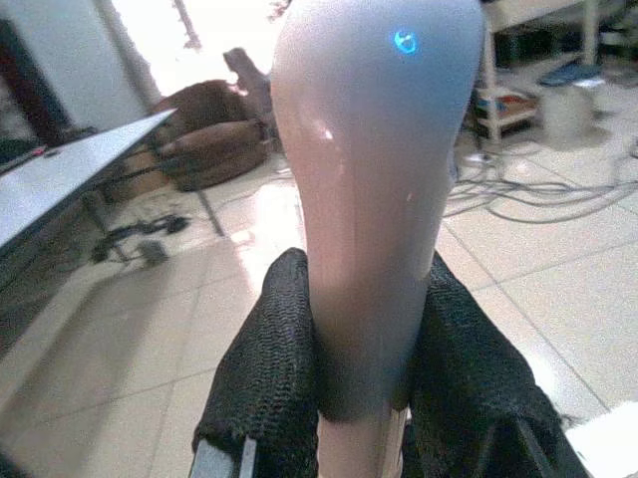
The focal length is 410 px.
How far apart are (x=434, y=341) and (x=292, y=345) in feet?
0.080

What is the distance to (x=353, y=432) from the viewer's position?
0.257ft

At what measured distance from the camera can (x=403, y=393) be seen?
7.5cm

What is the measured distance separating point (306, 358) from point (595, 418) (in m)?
0.966

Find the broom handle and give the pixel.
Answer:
(374, 199)

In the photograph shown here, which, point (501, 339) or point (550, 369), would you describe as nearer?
point (501, 339)

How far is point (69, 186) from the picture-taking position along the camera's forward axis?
0.969 metres

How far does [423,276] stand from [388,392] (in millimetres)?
24

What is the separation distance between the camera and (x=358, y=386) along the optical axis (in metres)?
0.070

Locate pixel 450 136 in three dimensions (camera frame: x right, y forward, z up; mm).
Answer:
(20, 63, 16)

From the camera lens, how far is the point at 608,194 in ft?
4.266

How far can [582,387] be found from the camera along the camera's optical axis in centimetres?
84.3

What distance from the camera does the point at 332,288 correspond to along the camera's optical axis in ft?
0.203

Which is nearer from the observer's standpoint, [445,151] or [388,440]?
[445,151]

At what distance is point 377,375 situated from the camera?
2.69 inches

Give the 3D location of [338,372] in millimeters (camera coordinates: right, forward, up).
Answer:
(3, 69, -23)

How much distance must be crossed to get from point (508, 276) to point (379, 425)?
1.185 meters

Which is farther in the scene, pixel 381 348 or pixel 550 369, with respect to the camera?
pixel 550 369
